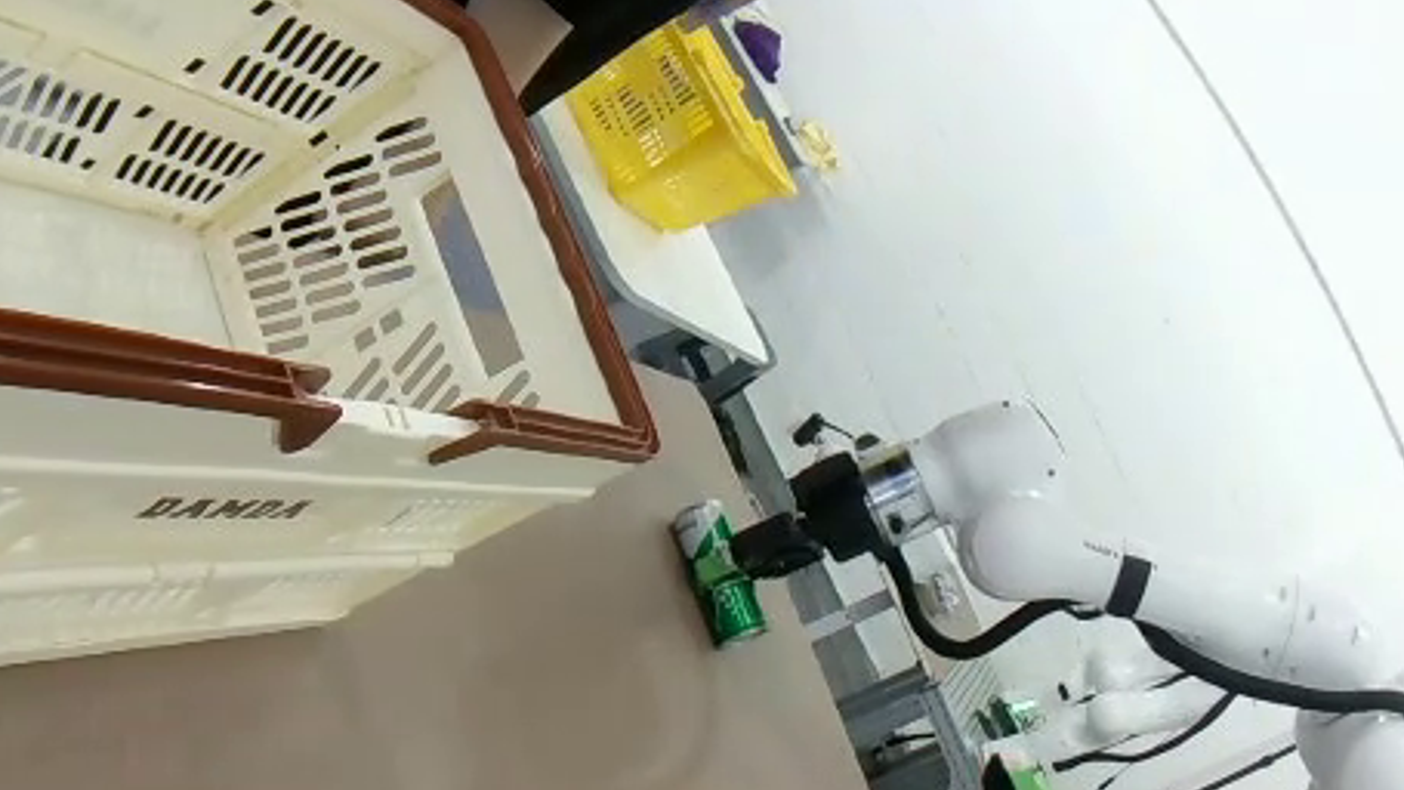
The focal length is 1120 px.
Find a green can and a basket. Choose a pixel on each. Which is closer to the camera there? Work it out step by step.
Green can: pixel (720, 584), depth ≈ 101.9 cm
Basket: pixel (671, 134), depth ≈ 156.6 cm
Depths: 101.9 < 156.6
Answer: green can
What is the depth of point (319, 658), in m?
0.551
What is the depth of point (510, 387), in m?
0.520
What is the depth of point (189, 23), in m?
0.430
